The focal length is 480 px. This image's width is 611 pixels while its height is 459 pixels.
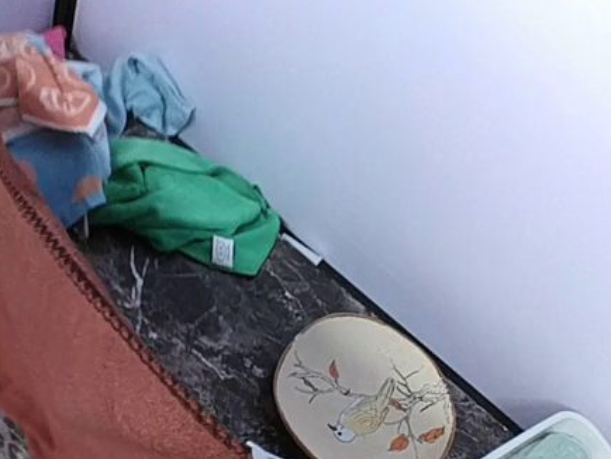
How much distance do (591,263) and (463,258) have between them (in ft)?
0.471

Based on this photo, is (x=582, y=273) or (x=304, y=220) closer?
(x=582, y=273)

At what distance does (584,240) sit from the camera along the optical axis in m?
0.429

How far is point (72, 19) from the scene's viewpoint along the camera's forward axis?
0.756 metres

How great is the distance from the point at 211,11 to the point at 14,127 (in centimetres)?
28.7

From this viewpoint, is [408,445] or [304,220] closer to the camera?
[408,445]

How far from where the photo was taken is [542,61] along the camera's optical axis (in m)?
0.395

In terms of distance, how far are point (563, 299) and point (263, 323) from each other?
1.066 ft

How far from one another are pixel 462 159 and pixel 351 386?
0.260 metres

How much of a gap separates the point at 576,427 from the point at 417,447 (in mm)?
201

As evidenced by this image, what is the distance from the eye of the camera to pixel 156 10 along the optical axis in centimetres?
63.7

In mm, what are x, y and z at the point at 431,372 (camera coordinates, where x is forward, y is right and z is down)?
(507, 140, 158)

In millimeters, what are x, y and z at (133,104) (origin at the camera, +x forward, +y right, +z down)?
(646, -246, -180)

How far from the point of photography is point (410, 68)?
47.2 centimetres

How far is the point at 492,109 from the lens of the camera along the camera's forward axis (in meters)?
0.440

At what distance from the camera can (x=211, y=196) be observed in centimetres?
57.0

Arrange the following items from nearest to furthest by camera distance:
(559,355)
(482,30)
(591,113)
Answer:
(591,113) < (482,30) < (559,355)

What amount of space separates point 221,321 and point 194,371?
0.067 metres

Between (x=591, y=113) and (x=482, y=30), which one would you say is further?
(x=482, y=30)

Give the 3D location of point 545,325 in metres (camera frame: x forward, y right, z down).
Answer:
(0.485, 0.268, 0.104)

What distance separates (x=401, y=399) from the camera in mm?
483

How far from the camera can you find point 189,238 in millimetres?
528

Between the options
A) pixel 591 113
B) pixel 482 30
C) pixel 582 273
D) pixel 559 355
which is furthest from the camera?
pixel 559 355
